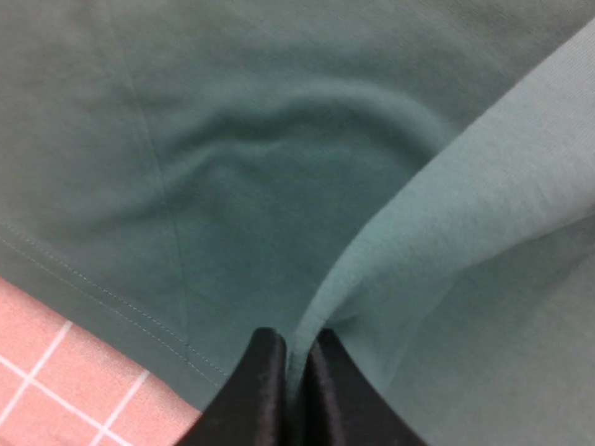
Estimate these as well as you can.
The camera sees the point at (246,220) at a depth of 22.2 centimetres.
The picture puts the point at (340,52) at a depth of 20.6 centimetres.
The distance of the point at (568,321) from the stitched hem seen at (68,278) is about 19.2 centimetres.
